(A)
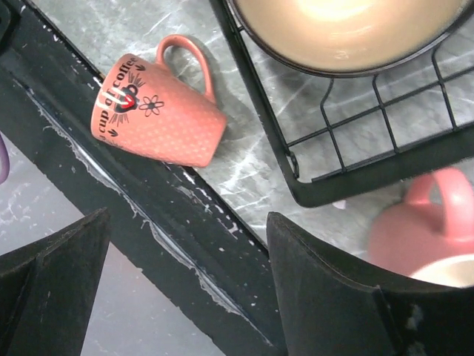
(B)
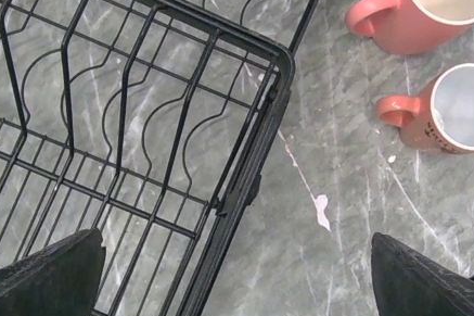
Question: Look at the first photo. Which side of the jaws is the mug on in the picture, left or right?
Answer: left

